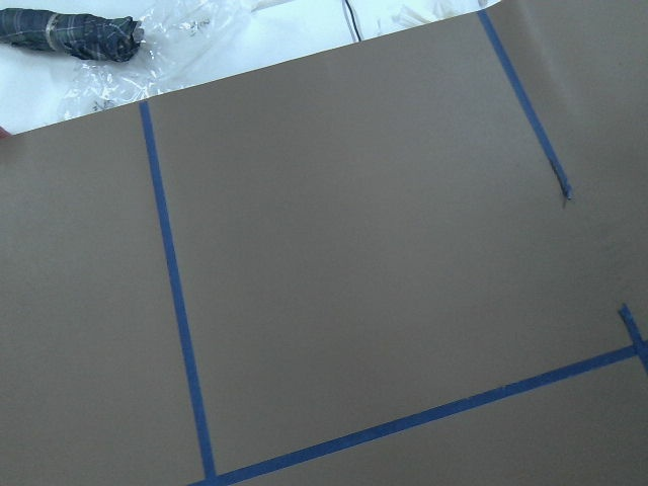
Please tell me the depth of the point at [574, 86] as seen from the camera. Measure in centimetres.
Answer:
roughly 51.6 centimetres
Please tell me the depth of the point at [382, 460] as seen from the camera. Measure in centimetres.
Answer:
roughly 41.0 centimetres
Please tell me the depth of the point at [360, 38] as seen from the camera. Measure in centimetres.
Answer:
roughly 66.1 centimetres
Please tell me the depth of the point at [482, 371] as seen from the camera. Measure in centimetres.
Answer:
roughly 43.0 centimetres
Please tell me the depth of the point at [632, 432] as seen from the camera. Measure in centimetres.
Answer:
roughly 41.1 centimetres
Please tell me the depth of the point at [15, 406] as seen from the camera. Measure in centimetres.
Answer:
roughly 43.0 centimetres
